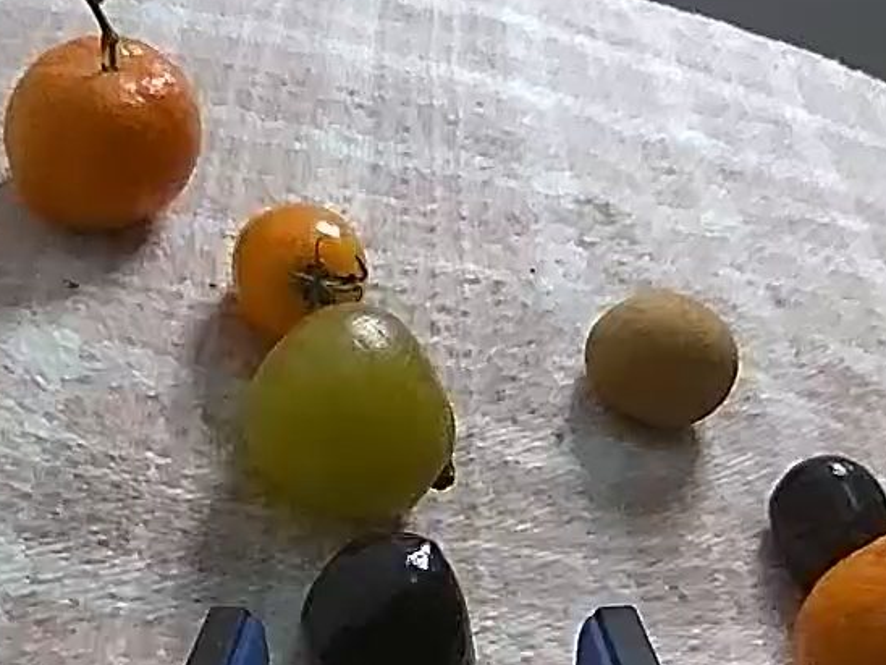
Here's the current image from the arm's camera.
> A scanner reads this picture one horizontal line at a time, beginning with the top line. Which of the dark fruit at column 383, row 620 or the green fruit at column 348, row 416 does it reach first?
The green fruit
> Trimming the picture strip by strip from its bottom, does the green fruit at column 348, row 416 survive longer than the dark fruit at column 383, row 620?
Yes
